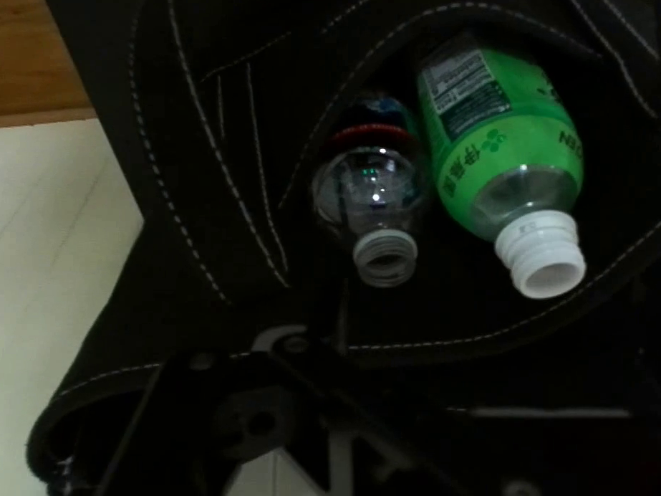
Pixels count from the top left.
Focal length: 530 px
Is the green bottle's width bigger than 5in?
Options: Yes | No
No
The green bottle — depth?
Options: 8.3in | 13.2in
8.3in
